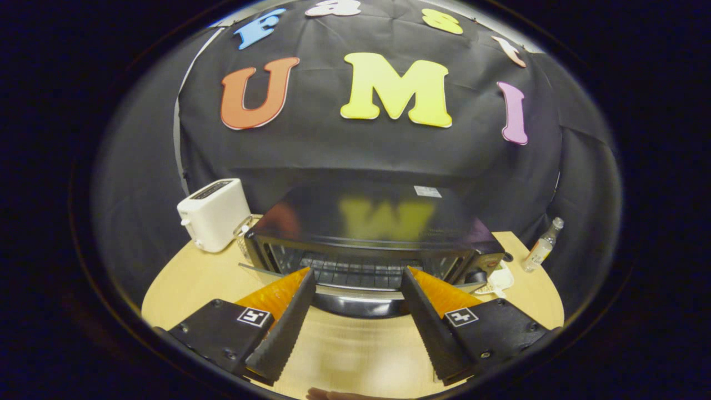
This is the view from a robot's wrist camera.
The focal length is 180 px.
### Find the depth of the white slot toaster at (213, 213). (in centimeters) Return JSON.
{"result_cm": 34.5}

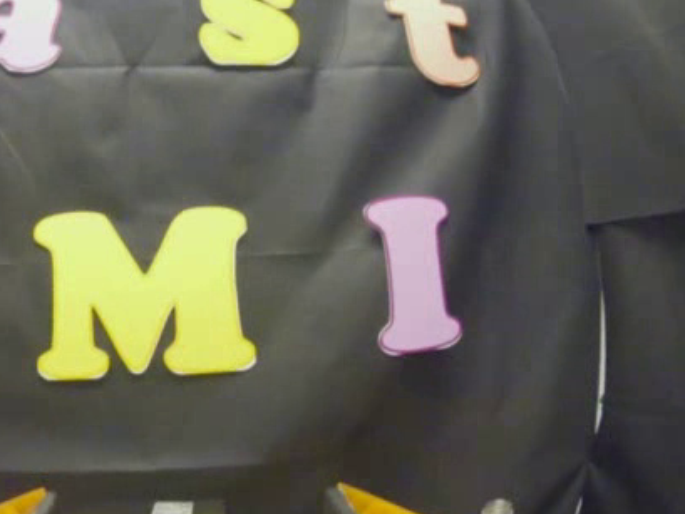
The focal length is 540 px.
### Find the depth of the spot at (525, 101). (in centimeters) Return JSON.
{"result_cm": 106.1}

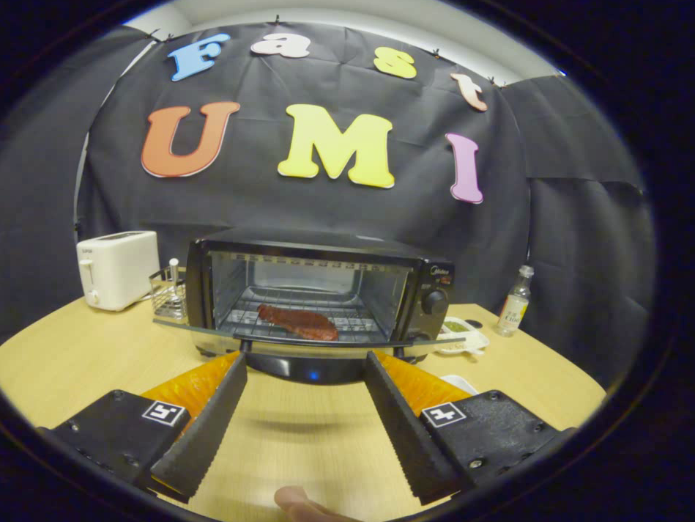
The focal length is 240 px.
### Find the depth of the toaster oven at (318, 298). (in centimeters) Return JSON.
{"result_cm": 46.9}

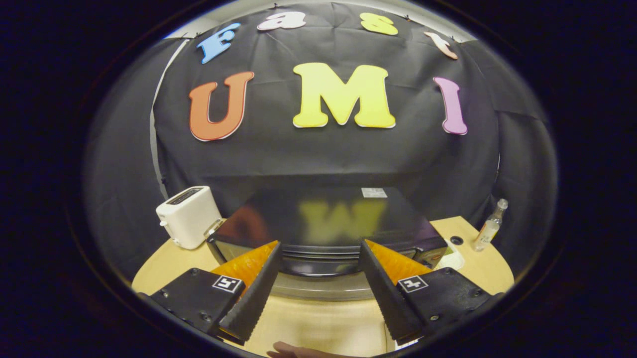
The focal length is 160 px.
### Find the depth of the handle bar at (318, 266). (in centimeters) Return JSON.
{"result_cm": 15.7}

